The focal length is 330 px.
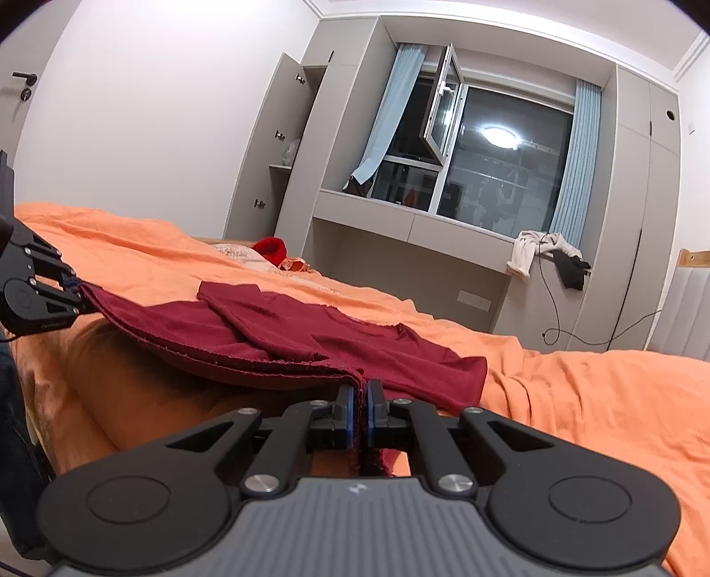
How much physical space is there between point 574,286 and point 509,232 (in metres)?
1.07

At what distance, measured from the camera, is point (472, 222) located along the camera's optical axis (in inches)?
105.19

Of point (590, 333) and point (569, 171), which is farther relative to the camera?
point (569, 171)

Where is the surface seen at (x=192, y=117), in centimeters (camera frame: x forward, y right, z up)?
(163.4, -107.9, 121.9)

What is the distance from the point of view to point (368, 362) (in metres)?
0.49

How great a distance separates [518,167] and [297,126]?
1.97 m

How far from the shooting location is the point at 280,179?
2565 mm

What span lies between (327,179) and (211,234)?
0.94 meters

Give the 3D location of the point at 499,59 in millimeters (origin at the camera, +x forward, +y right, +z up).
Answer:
(2000, 1172, 2111)

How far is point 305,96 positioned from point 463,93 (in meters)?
1.40

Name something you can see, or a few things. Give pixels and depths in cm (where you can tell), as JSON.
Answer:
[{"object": "dark red shirt", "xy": [311, 337]}, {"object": "rumpled orange duvet", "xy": [599, 400], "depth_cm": 42.1}]

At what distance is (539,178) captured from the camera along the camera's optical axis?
2430mm

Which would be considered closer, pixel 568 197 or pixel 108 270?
pixel 108 270

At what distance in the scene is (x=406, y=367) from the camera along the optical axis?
48.5cm

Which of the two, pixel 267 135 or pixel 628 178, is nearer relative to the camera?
pixel 628 178

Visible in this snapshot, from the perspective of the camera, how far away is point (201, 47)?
1.39 m

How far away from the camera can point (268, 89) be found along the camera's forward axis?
80.24 inches

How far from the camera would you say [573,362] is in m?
0.57
